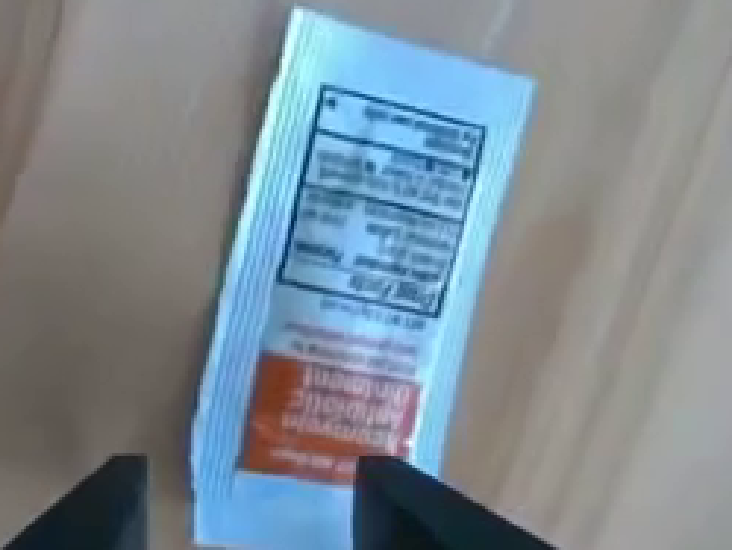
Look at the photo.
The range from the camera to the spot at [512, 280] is 13.2 centimeters.
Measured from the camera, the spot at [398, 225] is 12.5 centimeters away.
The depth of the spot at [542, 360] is 13.4 centimeters.
